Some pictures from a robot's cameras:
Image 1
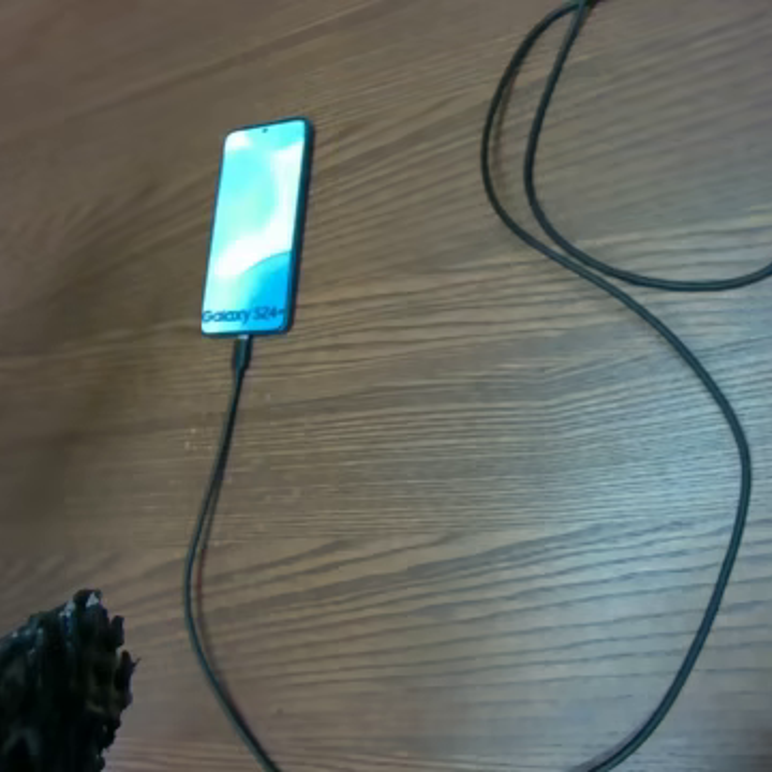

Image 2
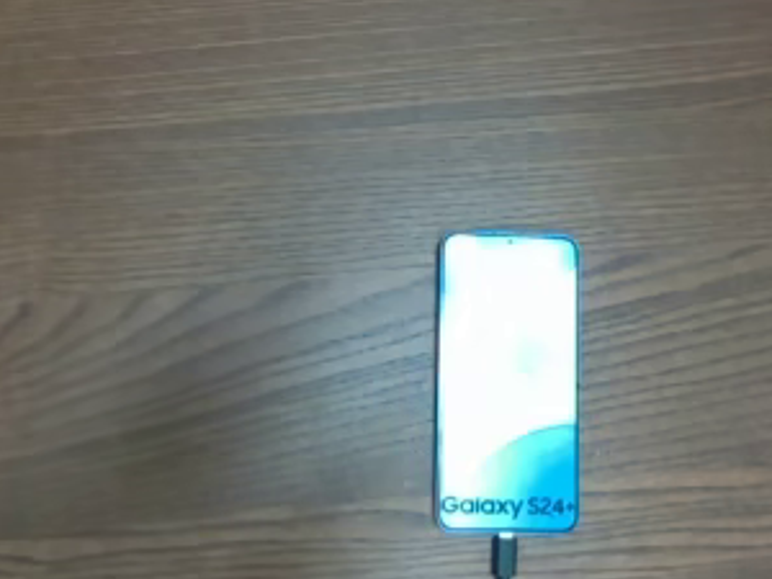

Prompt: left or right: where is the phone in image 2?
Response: right

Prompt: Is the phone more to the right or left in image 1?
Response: left

